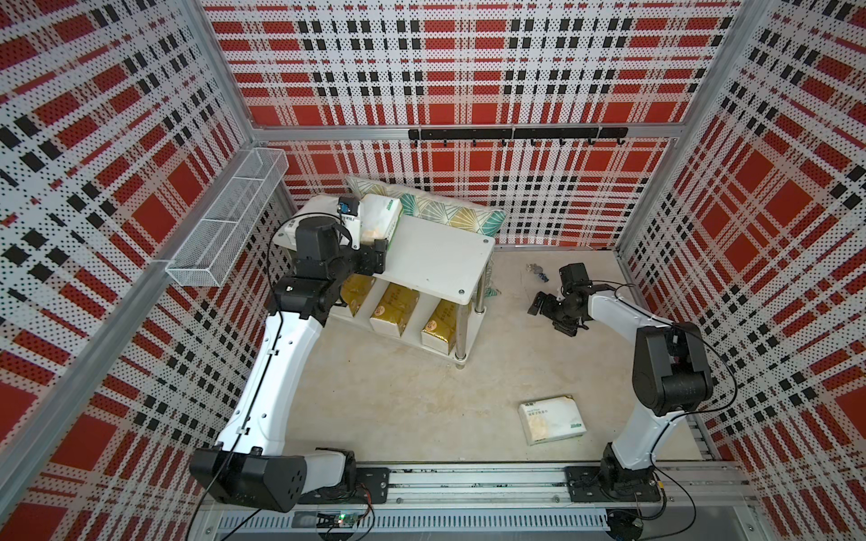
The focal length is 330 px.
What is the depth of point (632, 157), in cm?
99.8
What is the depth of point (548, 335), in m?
1.002
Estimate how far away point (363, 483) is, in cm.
74.6
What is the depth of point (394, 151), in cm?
98.5
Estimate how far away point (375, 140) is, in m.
0.961
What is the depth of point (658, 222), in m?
1.071
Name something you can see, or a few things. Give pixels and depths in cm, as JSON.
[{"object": "small green circuit board", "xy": [343, 520], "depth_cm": 70.1}, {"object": "aluminium base rail", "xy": [429, 501], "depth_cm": 74.3}, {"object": "white wire mesh basket", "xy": [205, 257], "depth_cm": 69.7}]
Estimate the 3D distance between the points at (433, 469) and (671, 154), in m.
1.071
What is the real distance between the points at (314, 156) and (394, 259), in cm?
49.5
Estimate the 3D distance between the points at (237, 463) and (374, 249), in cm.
38.3
